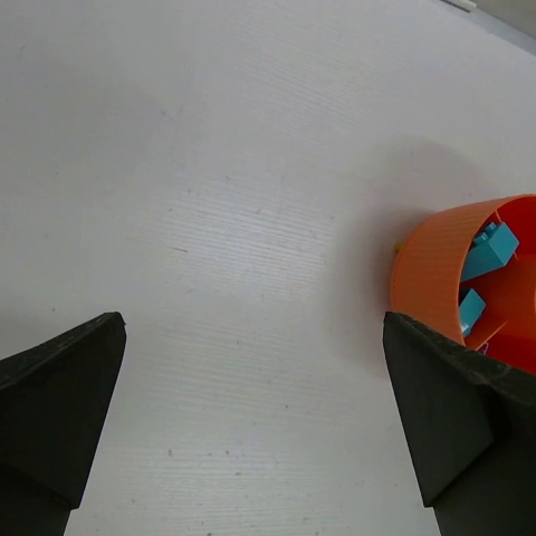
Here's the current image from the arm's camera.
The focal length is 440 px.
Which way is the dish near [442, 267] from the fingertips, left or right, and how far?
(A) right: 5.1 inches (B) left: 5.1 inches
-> (A)
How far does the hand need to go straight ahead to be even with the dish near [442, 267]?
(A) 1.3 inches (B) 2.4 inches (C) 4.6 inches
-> (C)
